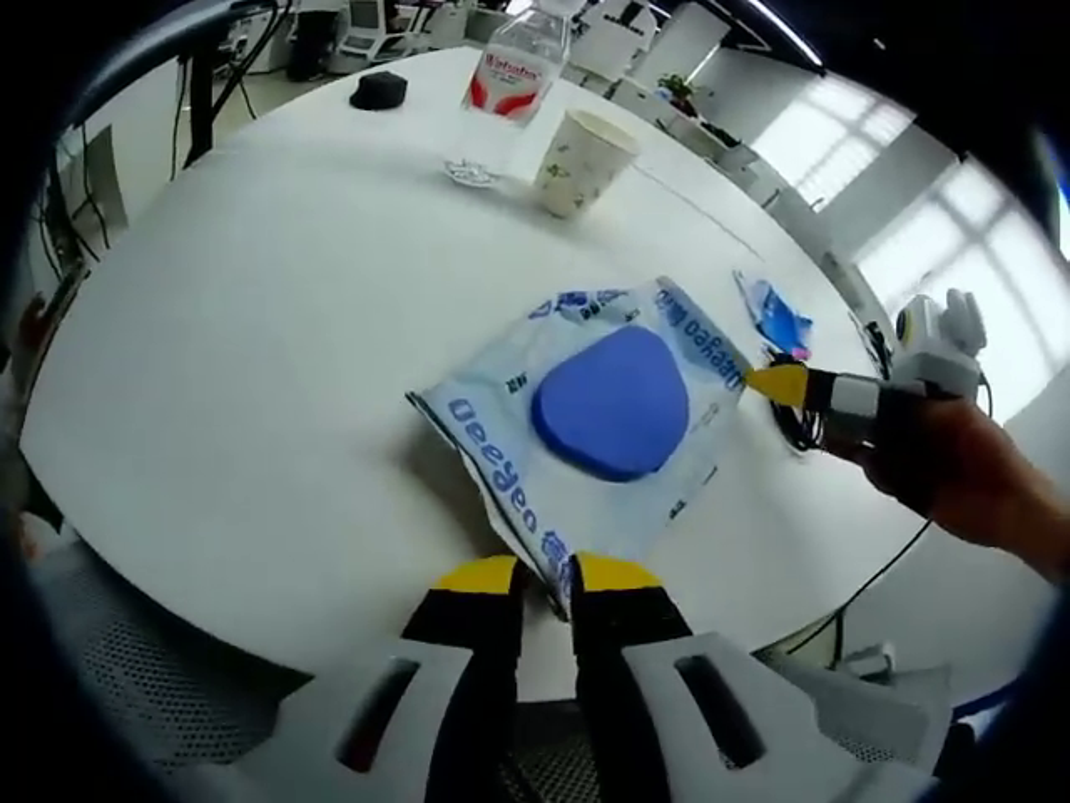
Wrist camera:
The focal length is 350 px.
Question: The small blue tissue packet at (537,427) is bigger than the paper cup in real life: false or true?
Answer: true

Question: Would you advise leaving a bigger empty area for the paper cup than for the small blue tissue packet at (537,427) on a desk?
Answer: no

